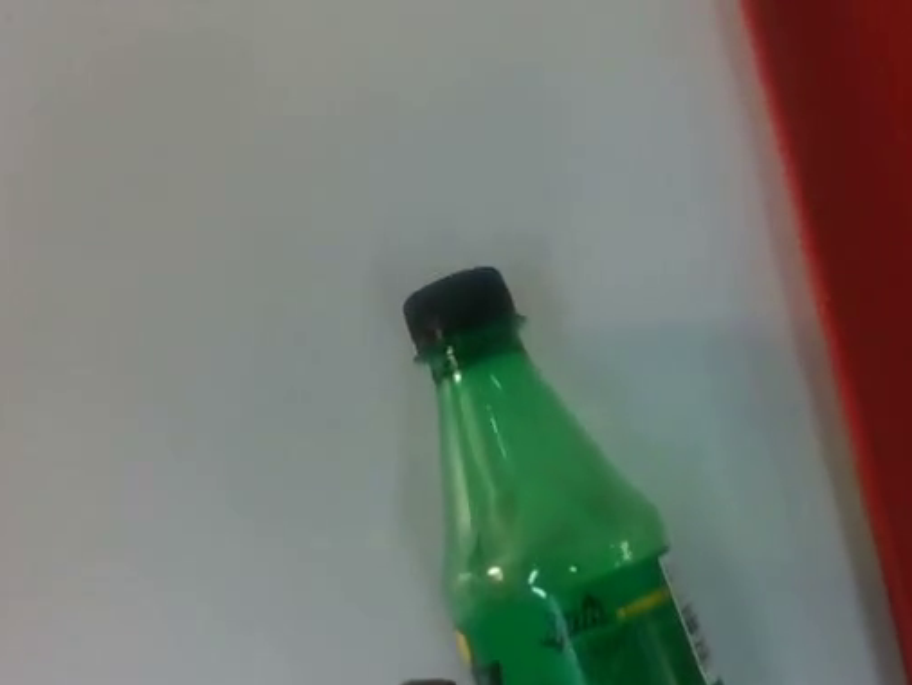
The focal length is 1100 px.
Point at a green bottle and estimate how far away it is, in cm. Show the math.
Position in the image: (579, 635)
Edge pixels: (457, 627), (667, 548)
Apparent size = sqrt((667 - 457)^2 + (627 - 548)^2) = 224 px
Real size ≈ 5.6 cm
Depth = focal length * real size / apparent size = 1100 * 5.6 / 224 = 27.5 cm
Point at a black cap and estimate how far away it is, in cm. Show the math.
Position in the image: (467, 301)
Edge pixels: (408, 323), (508, 287)
Apparent size = sqrt((508 - 408)^2 + (323 - 287)^2) = 106 px
Real size ≈ 2.8 cm
Depth = focal length * real size / apparent size = 1100 * 2.8 / 106 = 29.1 cm
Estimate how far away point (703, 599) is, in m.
0.316
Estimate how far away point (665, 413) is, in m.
0.322
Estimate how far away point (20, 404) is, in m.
0.306
